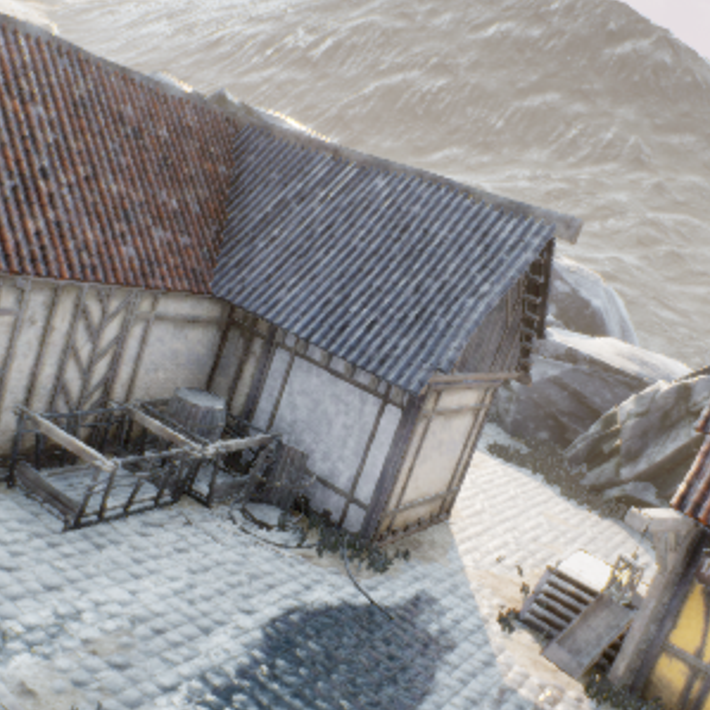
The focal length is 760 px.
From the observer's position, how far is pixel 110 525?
10.6 meters

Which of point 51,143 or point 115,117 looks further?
point 115,117

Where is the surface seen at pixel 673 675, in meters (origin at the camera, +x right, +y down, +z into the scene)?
(4.37, 4.38, 10.11)

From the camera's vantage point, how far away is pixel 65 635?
27.0ft

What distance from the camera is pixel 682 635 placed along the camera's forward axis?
10.0 meters

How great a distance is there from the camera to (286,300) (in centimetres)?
1257

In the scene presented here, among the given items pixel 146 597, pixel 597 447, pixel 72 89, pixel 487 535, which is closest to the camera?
pixel 146 597

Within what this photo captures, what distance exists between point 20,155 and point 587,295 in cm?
2698

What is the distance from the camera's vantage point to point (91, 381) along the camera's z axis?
39.2 ft

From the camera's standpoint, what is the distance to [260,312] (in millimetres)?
12585

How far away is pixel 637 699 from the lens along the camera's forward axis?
1016 centimetres

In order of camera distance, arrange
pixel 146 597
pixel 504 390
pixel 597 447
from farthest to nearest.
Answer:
1. pixel 504 390
2. pixel 597 447
3. pixel 146 597

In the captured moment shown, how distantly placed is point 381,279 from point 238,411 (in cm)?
372

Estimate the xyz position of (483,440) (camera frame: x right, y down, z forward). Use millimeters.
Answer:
(3721, 2451, 21562)

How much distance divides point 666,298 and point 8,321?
5673cm

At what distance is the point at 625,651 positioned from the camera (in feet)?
33.8

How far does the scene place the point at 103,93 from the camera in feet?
42.5

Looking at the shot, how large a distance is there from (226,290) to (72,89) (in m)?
3.92

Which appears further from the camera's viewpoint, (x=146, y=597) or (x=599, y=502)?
(x=599, y=502)

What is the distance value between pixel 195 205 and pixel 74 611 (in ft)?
24.5

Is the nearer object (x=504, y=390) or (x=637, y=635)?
(x=637, y=635)

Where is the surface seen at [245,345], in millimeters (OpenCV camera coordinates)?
(-1924, -168, 13784)

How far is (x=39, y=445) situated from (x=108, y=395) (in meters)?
1.53
